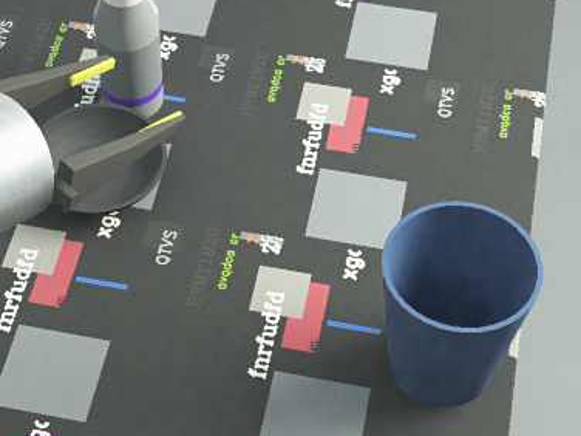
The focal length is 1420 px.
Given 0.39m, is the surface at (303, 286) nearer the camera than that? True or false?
False
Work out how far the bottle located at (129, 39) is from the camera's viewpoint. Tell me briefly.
Roughly 0.920m from the viewpoint.
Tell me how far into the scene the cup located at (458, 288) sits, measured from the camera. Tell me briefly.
About 0.863m from the camera.
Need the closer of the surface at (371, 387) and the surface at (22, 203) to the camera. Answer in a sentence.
The surface at (22, 203) is nearer the lens.
